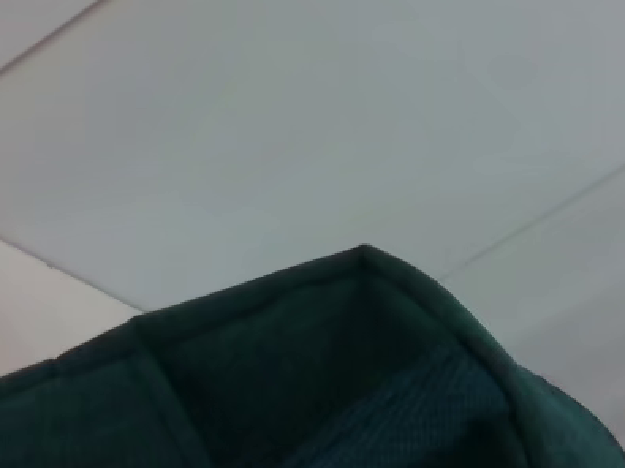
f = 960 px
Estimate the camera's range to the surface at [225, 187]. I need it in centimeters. 52.3 cm
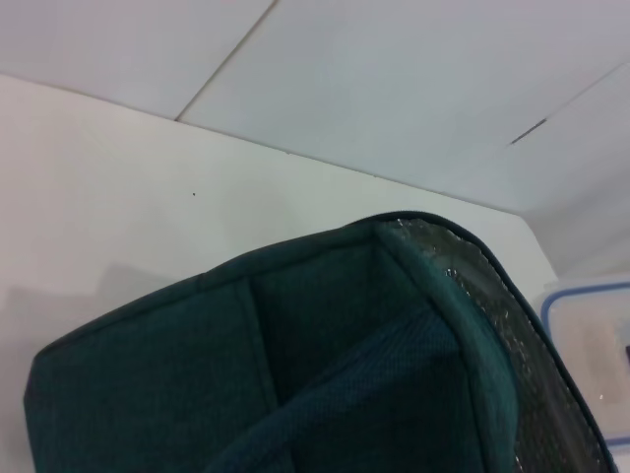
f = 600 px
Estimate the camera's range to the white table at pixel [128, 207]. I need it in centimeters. 39.5 cm
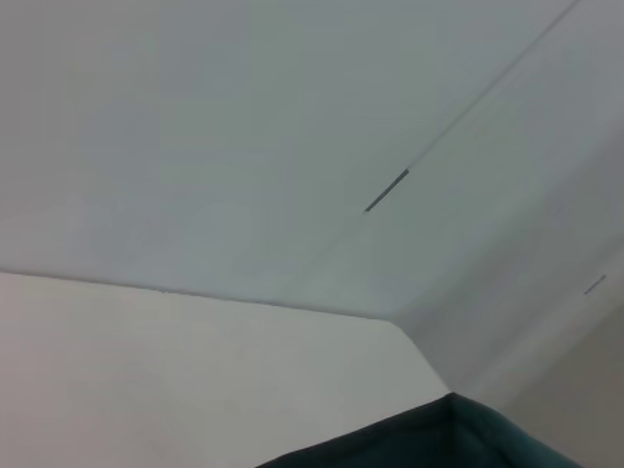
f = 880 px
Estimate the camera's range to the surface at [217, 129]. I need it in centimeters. 45.5 cm
